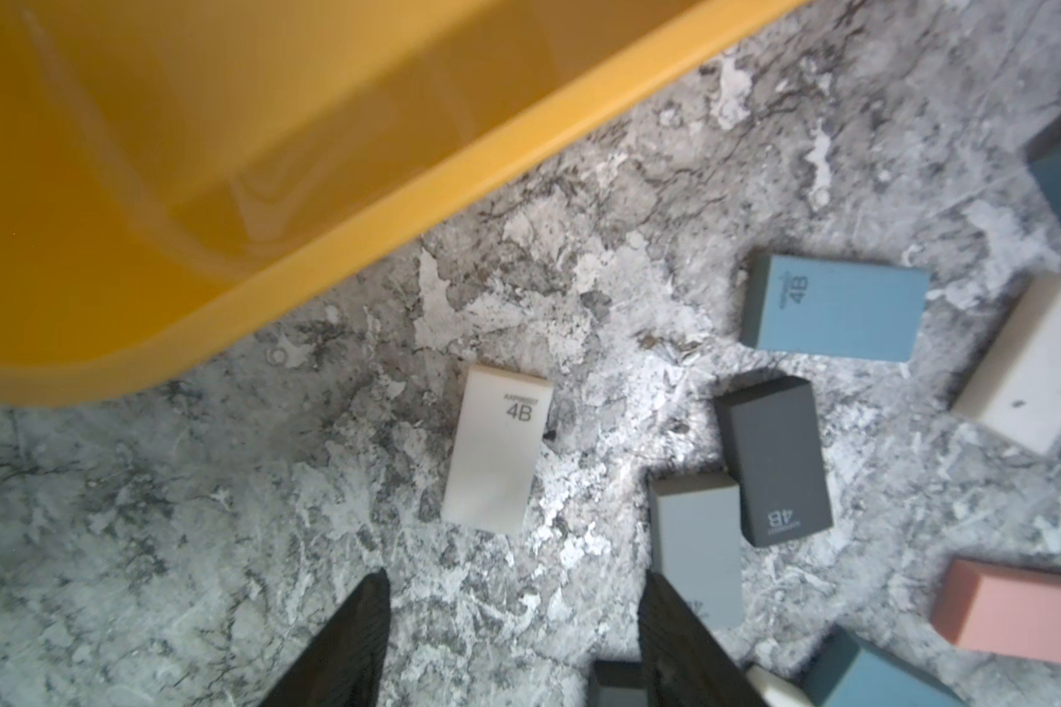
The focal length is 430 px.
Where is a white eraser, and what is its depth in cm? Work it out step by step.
Position in the image: (499, 450)
Opposite edges: (478, 529), (512, 372)
Apparent size = sqrt((512 - 478)^2 + (529 - 372)^2) = 161 px
Physical size: about 4.5 cm
Depth = focal length * physical size / apparent size = 430 * 4.5 / 161 = 12.0 cm
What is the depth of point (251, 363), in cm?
12.7
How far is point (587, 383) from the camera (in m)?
0.129
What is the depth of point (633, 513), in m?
0.137
